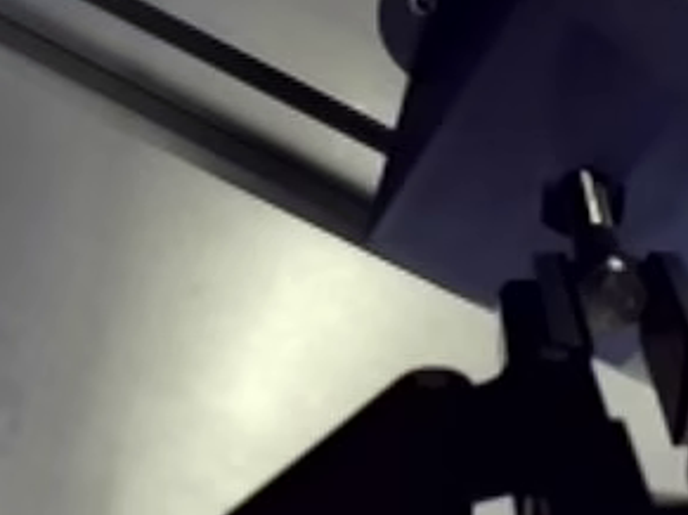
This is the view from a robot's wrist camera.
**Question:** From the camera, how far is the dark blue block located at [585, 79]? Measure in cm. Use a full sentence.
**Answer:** The z-distance from the camera to the dark blue block located at [585, 79] is 17.9 cm.

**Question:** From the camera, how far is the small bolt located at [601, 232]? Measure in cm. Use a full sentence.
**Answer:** The z-distance from the camera to the small bolt located at [601, 232] is 18.0 cm.

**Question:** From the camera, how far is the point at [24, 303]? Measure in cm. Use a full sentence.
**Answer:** The z-distance from the camera to the point at [24, 303] is 33.5 cm.

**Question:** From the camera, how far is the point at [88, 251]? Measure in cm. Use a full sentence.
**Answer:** The z-distance from the camera to the point at [88, 251] is 31.3 cm.

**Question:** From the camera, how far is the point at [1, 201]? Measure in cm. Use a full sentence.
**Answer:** The z-distance from the camera to the point at [1, 201] is 30.7 cm.

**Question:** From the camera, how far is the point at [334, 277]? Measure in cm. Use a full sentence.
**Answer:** The z-distance from the camera to the point at [334, 277] is 30.0 cm.

